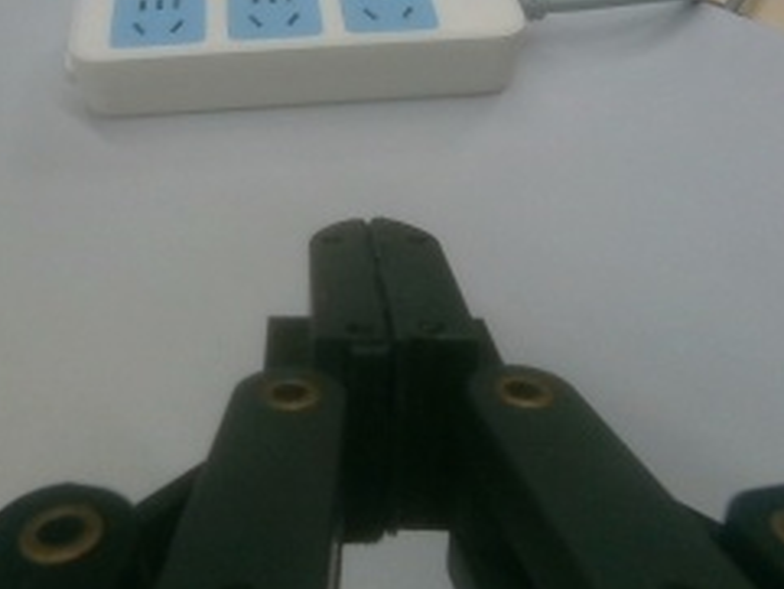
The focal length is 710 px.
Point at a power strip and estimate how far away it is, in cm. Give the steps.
Location: (300, 17)
Endpoints: (70, 36), (519, 9)
Span in pixels = √((519 − 70)² + (36 − 9)²) = 450 px
Real span ≈ 16.4 cm
Depth = focal length × real span ÷ span in pixels = 710 × 16.4 ÷ 450 = 25.9 cm
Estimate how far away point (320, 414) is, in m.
0.068
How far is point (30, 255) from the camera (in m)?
0.231
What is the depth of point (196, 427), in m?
0.196
